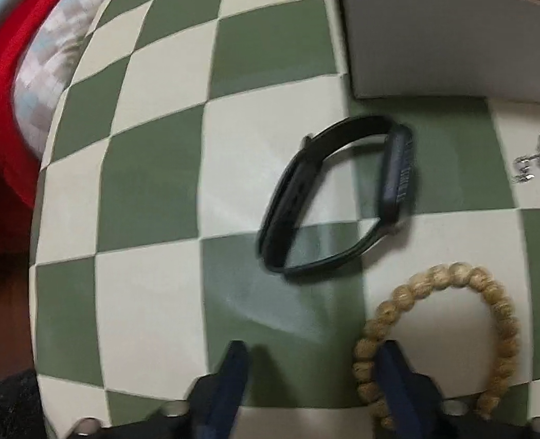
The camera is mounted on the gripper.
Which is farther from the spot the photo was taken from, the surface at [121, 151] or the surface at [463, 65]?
The surface at [121, 151]
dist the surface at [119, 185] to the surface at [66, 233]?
About 2.2in
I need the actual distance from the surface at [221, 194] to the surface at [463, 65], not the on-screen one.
About 5.0in
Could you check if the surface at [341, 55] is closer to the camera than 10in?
Yes
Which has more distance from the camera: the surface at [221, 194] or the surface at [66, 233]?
The surface at [66, 233]
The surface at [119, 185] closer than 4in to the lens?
No
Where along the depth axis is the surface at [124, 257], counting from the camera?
About 6.4in
